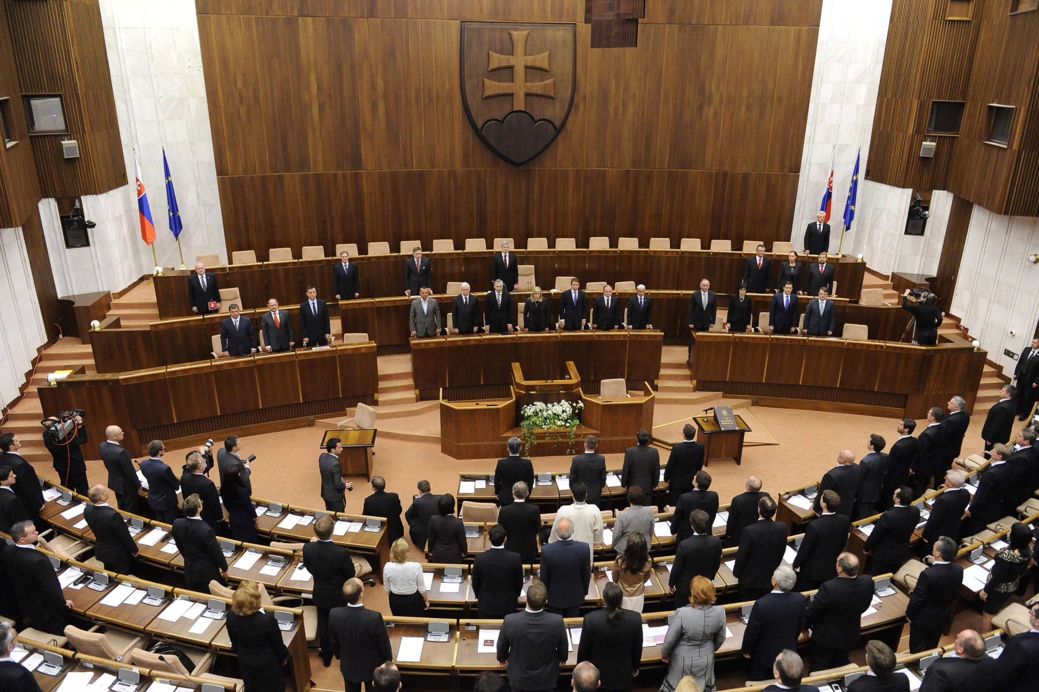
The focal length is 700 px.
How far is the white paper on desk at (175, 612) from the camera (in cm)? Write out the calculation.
Endpoints: (158, 617), (193, 604)
Real span ~ 28.4 cm
Span in the image = sqrt((193 - 158)**2 + (617 - 604)**2) = 37 px
Depth = focal length * real span / span in the image = 700 * 28.4 / 37 = 537.3 cm
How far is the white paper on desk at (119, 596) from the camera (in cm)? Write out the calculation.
Endpoints: (106, 605), (129, 585)
Real span ~ 24.0 cm
Span in the image = sqrt((129 - 106)**2 + (605 - 585)**2) = 30 px
Depth = focal length * real span / span in the image = 700 * 24.0 / 30 = 560.0 cm
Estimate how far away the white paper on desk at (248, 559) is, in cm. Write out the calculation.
Endpoints: (254, 549), (237, 568)
Real span ~ 22.1 cm
Span in the image = sqrt((254 - 237)**2 + (568 - 549)**2) = 25 px
Depth = focal length * real span / span in the image = 700 * 22.1 / 25 = 618.8 cm
